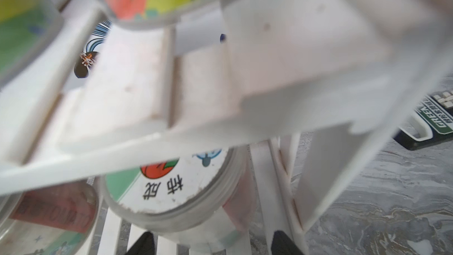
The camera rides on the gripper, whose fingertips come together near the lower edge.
Which way should you move, and how far in each direction, so you point directly at the seed container located at (176, 193)? (in inches) Leave out the unit. Positive means right and up.
(-0.6, 1.4)
